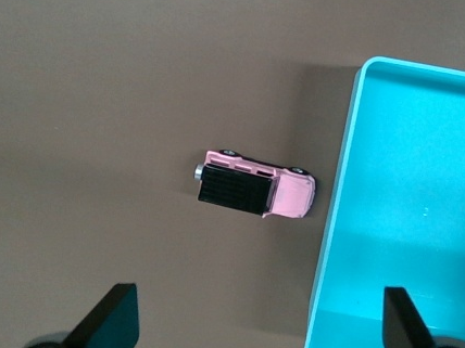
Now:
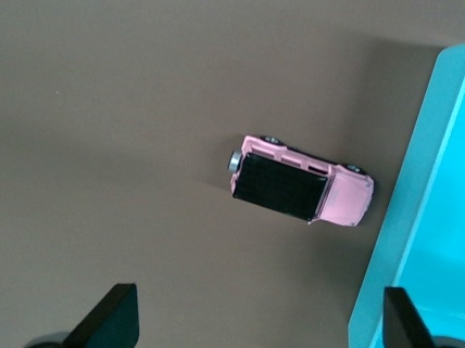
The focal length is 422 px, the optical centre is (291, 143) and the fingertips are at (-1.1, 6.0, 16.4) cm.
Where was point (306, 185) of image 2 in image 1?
[255, 187]
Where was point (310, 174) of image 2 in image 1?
[258, 177]
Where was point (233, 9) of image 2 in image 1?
[189, 50]
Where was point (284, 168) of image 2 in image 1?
[237, 174]
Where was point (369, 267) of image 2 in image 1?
[321, 251]
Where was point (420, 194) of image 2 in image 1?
[338, 185]
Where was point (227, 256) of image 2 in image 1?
[201, 250]
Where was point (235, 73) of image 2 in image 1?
[195, 101]
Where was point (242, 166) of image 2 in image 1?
[204, 175]
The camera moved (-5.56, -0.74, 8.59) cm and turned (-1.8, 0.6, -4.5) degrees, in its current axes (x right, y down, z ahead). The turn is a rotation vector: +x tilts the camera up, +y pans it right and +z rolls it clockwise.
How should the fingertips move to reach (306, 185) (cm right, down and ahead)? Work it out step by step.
In image 1: (255, 187)
Lens distortion: small
Corrected for the turn = (255, 187) rotated by (1.8, -0.6, 4.5) degrees = (248, 171)
Shift in x = 248 - 306 = -58 px
Pixels from centre = 248 - 291 = -43 px
Depth = (focal length * move right - pixels from centre * move ahead) / shift = (422 * (-5.56) - (-43) * 8.59) / (-58) = (-2346.32 - (-369.37)) / (-58) = -1976.95 / (-58) = 34.1 cm
Right of the camera = (x - centre x) * depth / focal length = (306 - 291) * 34.1 / 422 = 1.2 cm
Down from the camera = (y - centre y) * depth / focal length = (185 - 143) * 34.1 / 422 = 3.4 cm
Offset = (right, down, depth) - fingertips = (1.2, 3.4, 34.1) - (-1.1, 6.0, 16.4) = (2.3, -2.6, 17.7) cm
Would the fingertips close on that exact spot? no
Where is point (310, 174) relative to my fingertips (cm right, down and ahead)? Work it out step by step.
In image 1: (258, 177)
Lens distortion: small
Corrected for the turn = (258, 177) rotated by (1.8, -0.6, 4.5) degrees = (252, 161)
Shift in x = 252 - 310 = -58 px
Pixels from centre = 252 - 291 = -39 px
Depth = (focal length * move right - pixels from centre * move ahead) / shift = (422 * (-5.56) - (-39) * 8.59) / (-58) = (-2346.32 - (-335.01)) / (-58) = -2011.31 / (-58) = 34.7 cm
Right of the camera = (x - centre x) * depth / focal length = (310 - 291) * 34.7 / 422 = 1.6 cm
Down from the camera = (y - centre y) * depth / focal length = (174 - 143) * 34.7 / 422 = 2.5 cm
Offset = (right, down, depth) - fingertips = (1.6, 2.5, 34.7) - (-1.1, 6.0, 16.4) = (2.7, -3.5, 18.3) cm
Would the fingertips close on that exact spot? no
